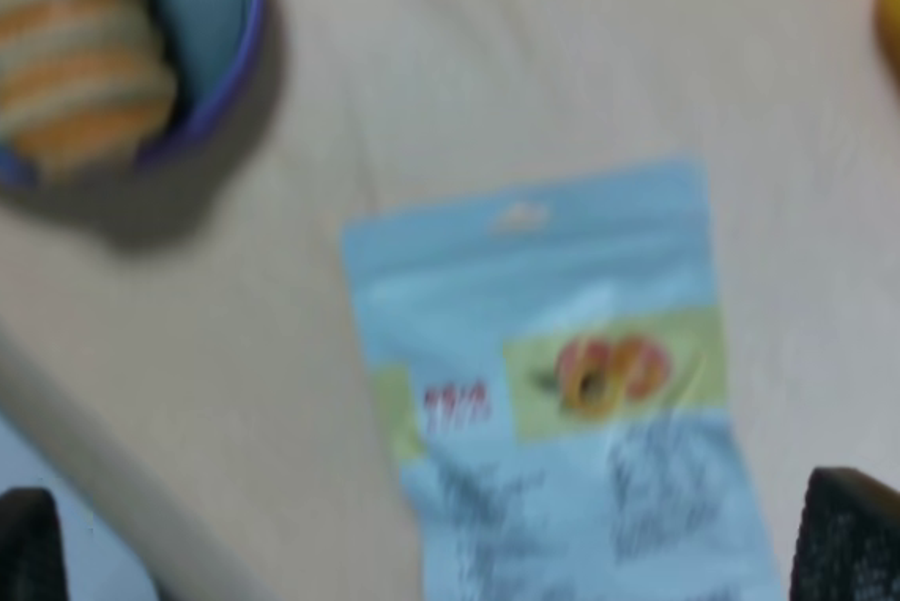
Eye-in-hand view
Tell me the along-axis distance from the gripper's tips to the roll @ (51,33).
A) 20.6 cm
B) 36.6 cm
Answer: A)
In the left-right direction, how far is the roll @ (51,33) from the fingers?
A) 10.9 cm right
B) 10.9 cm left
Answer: B)
